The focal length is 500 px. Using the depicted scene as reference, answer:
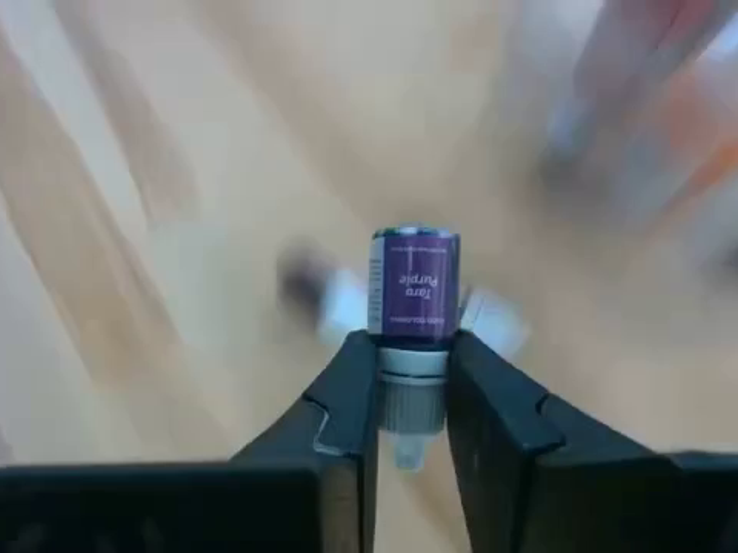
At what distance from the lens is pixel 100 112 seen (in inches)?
9.17

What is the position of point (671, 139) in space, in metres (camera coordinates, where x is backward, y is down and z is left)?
(-0.205, -0.057, -0.125)

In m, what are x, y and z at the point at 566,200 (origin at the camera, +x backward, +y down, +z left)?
(-0.202, -0.031, -0.080)

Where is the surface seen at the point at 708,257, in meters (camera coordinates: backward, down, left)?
(-0.191, -0.007, -0.131)

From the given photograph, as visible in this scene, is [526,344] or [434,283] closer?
[434,283]

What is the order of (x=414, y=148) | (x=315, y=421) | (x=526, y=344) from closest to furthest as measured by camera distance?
(x=315, y=421)
(x=526, y=344)
(x=414, y=148)

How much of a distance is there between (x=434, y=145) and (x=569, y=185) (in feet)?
0.191

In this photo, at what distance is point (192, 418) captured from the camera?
0.192 meters

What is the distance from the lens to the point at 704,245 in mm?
192

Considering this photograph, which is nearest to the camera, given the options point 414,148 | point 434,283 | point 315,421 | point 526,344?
point 315,421

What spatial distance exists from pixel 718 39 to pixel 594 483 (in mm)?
247

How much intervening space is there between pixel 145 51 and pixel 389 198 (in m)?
0.143

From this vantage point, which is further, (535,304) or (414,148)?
(414,148)

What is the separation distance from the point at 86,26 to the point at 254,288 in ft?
0.542

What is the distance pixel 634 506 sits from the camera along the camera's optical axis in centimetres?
4.0

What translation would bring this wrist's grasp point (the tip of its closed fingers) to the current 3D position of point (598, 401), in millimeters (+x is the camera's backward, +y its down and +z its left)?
(-72, 27, -72)

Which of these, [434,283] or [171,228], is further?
[171,228]

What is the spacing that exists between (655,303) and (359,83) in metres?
0.154

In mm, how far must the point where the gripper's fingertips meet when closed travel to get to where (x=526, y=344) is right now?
93

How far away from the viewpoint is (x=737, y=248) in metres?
0.191

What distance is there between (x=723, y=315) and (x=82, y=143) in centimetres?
27.9

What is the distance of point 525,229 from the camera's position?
0.656 feet

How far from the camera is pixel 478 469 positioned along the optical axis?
0.252ft

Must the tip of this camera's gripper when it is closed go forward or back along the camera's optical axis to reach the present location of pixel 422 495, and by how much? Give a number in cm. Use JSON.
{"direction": "forward", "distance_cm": 6.9}

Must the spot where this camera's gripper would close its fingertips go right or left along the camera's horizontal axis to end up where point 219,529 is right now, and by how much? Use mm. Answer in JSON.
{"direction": "left", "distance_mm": 22}

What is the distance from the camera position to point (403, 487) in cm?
17.9

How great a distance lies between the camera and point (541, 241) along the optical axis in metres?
0.198
